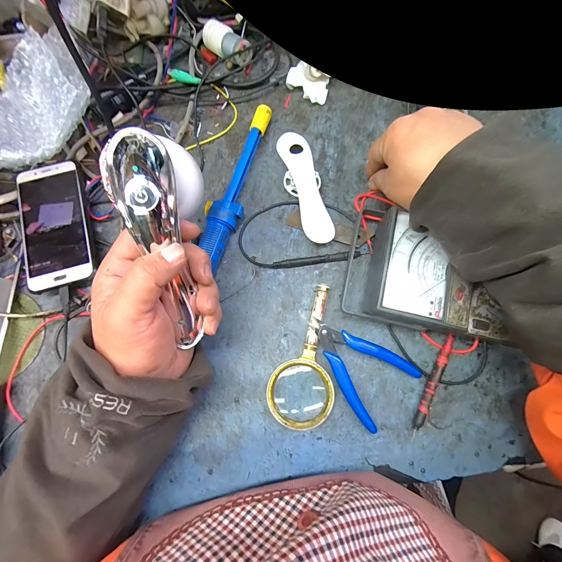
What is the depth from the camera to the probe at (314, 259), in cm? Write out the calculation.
Edges: (272, 266), (366, 253)
Real size across the line of sight ~ 11.1 cm
Apparent size = sqrt((366 - 272)**2 + (266 - 253)**2) = 95 px
Focal length ~ 280 px
Depth = focal length * real size / apparent size = 280 * 11.1 / 95 = 32.7 cm
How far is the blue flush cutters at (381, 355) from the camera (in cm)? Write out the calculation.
Edges: (321, 323), (375, 433)
Real size across the line of sight ~ 12.9 cm
Apparent size = sqrt((375 - 321)**2 + (433 - 323)**2) = 123 px
Depth = focal length * real size / apparent size = 280 * 12.9 / 123 = 29.4 cm
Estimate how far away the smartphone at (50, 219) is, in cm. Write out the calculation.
Edges: (46, 165), (62, 286)
Real size across the line of sight ~ 14.5 cm
Apparent size = sqrt((62 - 46)**2 + (286 - 165)**2) = 122 px
Depth = focal length * real size / apparent size = 280 * 14.5 / 122 = 33.3 cm
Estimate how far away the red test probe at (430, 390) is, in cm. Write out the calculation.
Edges: (451, 334), (413, 433)
Real size across the line of sight ~ 11.1 cm
Apparent size = sqrt((451 - 413)**2 + (433 - 334)**2) = 106 px
Depth = focal length * real size / apparent size = 280 * 11.1 / 106 = 29.3 cm
